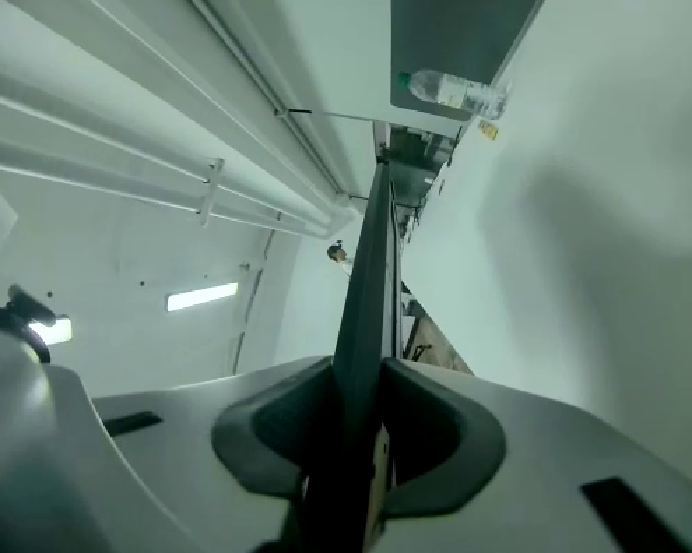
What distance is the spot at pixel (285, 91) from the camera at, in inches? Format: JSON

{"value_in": 35.3}

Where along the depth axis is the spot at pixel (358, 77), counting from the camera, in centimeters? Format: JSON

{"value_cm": 68.5}

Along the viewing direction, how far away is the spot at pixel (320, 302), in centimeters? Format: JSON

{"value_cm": 400.4}

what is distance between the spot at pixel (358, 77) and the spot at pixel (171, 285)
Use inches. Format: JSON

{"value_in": 123.2}

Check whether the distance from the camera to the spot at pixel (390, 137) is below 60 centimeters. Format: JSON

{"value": false}

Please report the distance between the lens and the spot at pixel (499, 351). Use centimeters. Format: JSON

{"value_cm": 20.7}

